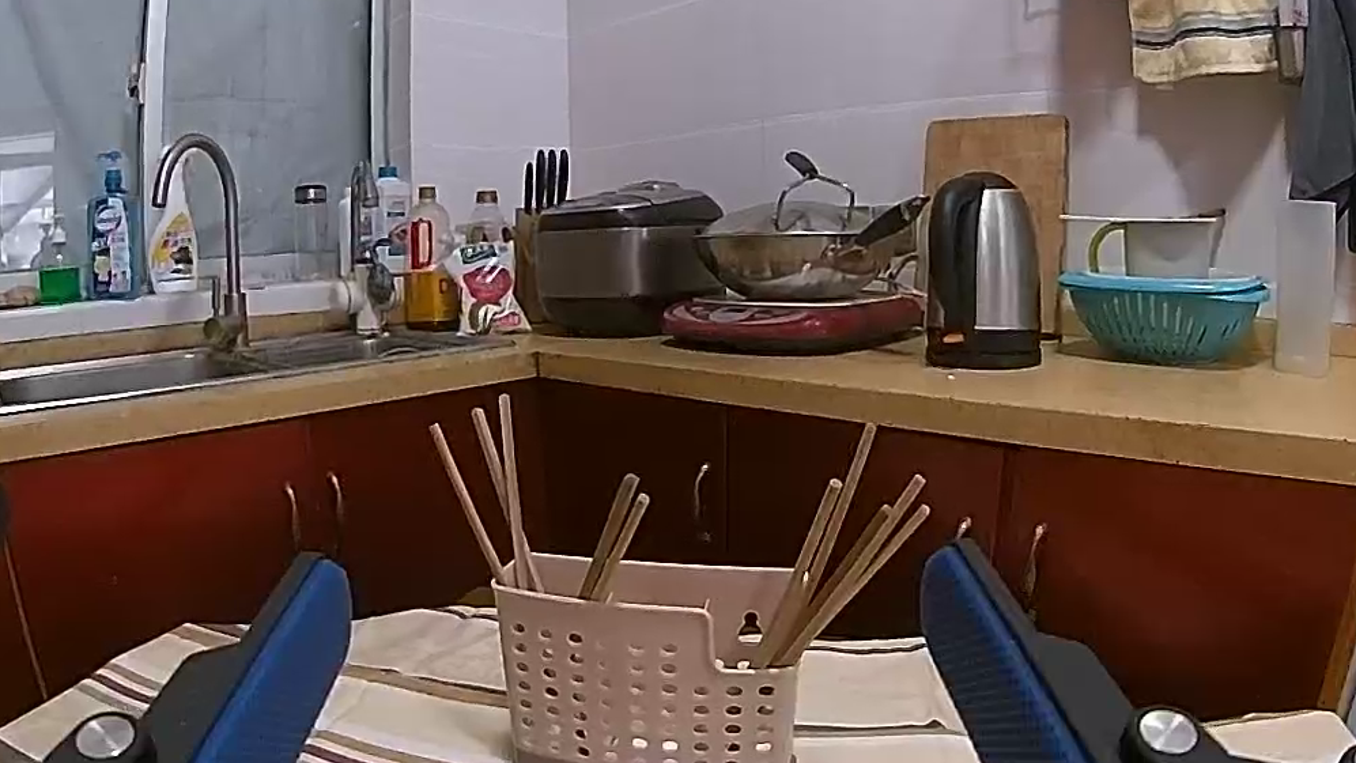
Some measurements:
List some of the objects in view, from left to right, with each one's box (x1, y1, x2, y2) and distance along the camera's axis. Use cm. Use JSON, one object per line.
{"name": "metal faucet", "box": [150, 132, 248, 351], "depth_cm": 130.5}
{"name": "metal faucet", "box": [345, 160, 394, 336], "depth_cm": 152.2}
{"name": "stainless steel kettle", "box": [921, 171, 1042, 369], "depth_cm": 90.9}
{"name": "wooden cutting board", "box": [923, 114, 1069, 332], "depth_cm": 119.9}
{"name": "blue plastic basket", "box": [1061, 272, 1270, 364], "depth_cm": 87.4}

